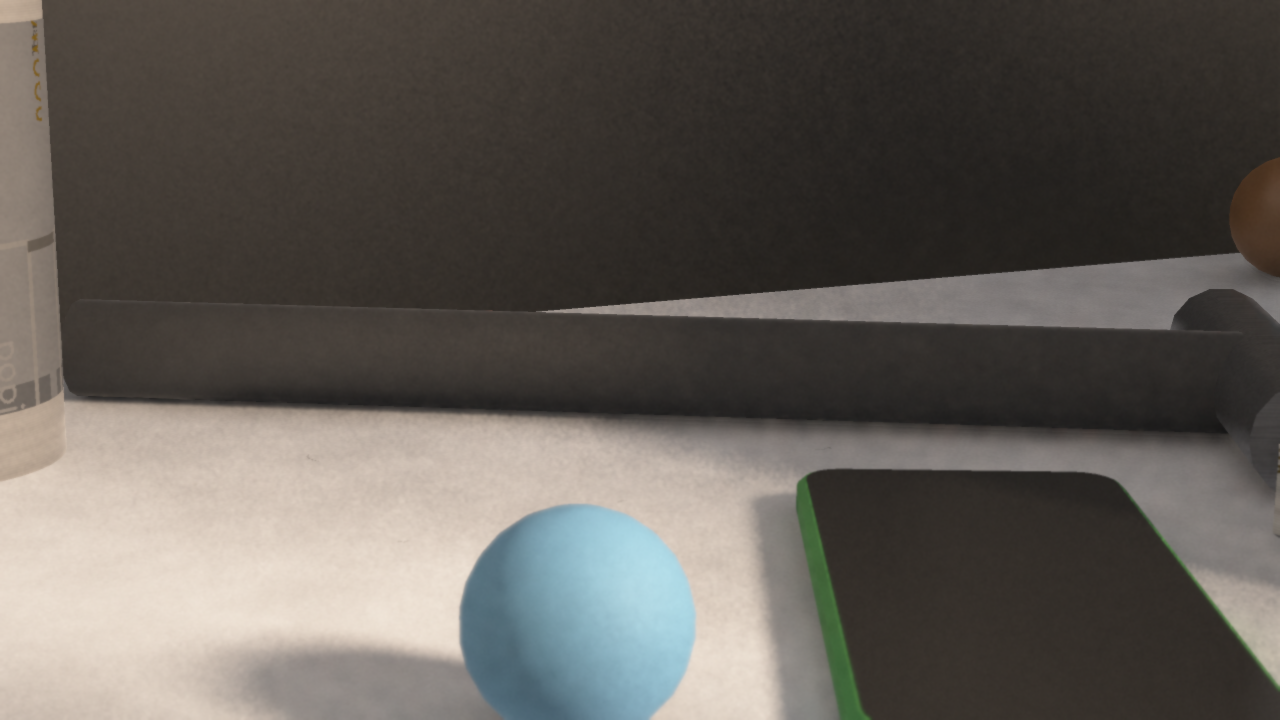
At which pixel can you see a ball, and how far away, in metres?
(577, 618), 0.291 metres

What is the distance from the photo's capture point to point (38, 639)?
1.152 ft

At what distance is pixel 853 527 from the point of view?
0.391 meters

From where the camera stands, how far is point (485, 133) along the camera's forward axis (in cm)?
72.4

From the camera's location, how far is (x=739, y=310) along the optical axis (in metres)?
0.641

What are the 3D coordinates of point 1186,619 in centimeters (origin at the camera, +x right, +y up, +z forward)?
(9.3, -4.4, 34.2)

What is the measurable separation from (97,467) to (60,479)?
1.1 cm

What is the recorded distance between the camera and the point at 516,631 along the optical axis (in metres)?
0.293

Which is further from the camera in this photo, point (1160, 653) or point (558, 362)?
point (558, 362)

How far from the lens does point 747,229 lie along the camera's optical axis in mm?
778

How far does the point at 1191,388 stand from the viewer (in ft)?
1.579

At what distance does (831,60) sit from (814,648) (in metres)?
0.462

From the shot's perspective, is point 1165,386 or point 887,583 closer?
point 887,583

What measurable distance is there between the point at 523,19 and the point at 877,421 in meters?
0.279

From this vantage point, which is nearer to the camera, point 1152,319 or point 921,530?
point 921,530

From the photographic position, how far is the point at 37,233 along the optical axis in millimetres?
447

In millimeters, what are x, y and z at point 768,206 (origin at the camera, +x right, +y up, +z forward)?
(50, 60, 780)

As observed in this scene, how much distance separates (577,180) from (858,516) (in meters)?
0.364
